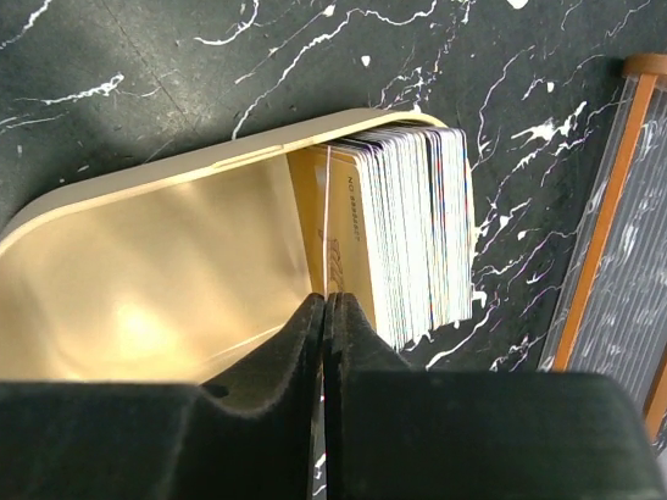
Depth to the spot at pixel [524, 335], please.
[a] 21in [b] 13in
[b]
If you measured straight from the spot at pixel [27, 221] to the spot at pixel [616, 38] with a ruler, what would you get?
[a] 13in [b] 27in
[a]
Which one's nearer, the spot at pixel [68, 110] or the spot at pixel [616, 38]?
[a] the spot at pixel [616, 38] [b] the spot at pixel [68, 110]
[b]
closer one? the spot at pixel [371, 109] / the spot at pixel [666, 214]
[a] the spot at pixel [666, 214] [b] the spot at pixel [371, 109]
[b]
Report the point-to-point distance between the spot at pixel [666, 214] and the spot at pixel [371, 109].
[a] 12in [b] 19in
[a]
